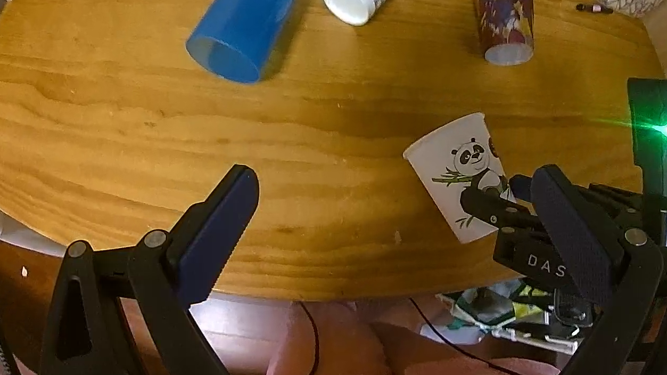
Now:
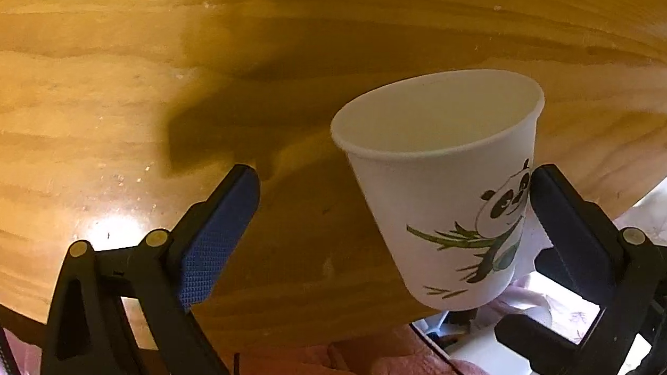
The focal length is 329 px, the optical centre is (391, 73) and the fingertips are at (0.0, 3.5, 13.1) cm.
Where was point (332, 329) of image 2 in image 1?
[392, 284]
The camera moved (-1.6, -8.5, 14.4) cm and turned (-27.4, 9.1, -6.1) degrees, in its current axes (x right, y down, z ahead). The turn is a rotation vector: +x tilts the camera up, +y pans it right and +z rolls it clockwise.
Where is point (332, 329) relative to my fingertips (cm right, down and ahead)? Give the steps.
Same point in image 1: (392, 284)
Lens distortion: too large to triangulate
Depth ≈ 12.8 cm
Right of the camera ≈ -3.0 cm
Down from the camera ≈ 13.0 cm
Offset = (right, down, depth) − fingertips = (-3.0, 13.0, 12.8) − (0.0, 3.5, 13.1) = (-3.0, 9.5, -0.3) cm
Is that point where the fingertips would close? no
